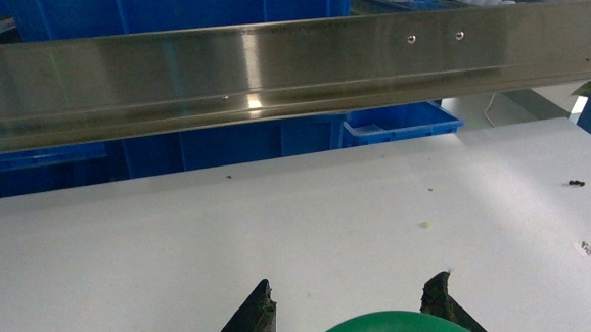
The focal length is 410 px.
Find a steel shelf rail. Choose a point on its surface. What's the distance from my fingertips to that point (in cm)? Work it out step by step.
Where the fingertips would meet: at (346, 293), depth ≈ 10.1 cm
Steel shelf rail: at (53, 101), depth ≈ 37.7 cm
Ahead = object depth - fingertip depth = 37.7 - 10.1 = 27.6 cm
Right of the fingertips ≈ -24.7 cm
Down from the fingertips ≈ -11.5 cm
Distance = sqrt(ahead^2 + right^2 + down^2) = sqrt(27.6^2 + (-24.7)^2 + (-11.5)^2) = 38.8 cm
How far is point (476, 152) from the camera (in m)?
0.544
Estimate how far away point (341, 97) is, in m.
0.447
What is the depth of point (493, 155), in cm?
53.8
